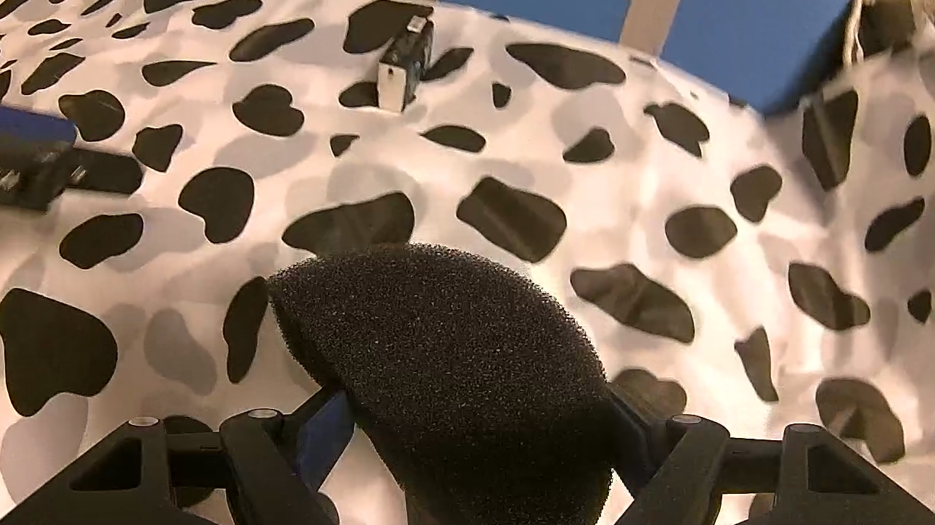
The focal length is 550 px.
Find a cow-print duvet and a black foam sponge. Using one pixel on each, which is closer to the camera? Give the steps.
Cow-print duvet: pixel (824, 263), depth ≈ 36.3 cm
Black foam sponge: pixel (477, 387), depth ≈ 11.6 cm
Depths: 11.6 < 36.3
Closer: black foam sponge
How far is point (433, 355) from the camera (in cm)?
12.1
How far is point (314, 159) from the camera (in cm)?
37.7
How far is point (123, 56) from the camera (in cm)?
40.5
